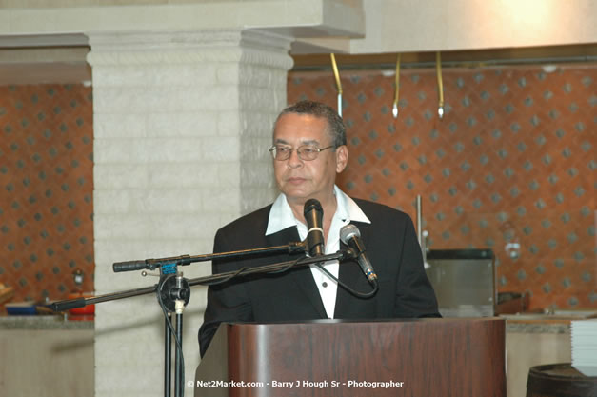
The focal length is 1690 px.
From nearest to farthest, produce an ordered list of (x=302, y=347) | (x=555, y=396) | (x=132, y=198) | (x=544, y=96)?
1. (x=302, y=347)
2. (x=555, y=396)
3. (x=132, y=198)
4. (x=544, y=96)

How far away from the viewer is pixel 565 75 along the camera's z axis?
1235 centimetres

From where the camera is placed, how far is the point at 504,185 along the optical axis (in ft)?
41.1

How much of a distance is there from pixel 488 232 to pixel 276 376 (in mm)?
8209

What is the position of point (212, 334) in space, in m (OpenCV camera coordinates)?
(-0.22, 0.35, 4.32)

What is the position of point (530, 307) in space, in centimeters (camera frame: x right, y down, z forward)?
(170, 79, 1231)

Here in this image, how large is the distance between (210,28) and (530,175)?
5.76m

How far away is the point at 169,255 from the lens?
7.44 metres

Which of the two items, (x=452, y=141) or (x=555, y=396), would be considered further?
(x=452, y=141)

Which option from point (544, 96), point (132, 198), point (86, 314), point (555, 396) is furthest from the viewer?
point (544, 96)

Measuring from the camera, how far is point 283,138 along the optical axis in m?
4.52

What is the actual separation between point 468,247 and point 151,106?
4286 mm

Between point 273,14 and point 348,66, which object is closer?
point 273,14

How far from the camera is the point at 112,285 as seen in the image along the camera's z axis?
7.53 meters

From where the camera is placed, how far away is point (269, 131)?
7.68 meters

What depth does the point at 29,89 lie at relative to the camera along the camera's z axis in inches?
538

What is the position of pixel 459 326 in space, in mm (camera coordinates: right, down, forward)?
(318, 253, 3338)

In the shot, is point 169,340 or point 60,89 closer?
point 169,340

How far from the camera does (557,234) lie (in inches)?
453

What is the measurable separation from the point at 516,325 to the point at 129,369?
95.8 inches

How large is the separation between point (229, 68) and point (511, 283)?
534cm

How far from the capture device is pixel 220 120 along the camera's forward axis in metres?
7.36

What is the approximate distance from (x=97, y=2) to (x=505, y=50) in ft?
13.8
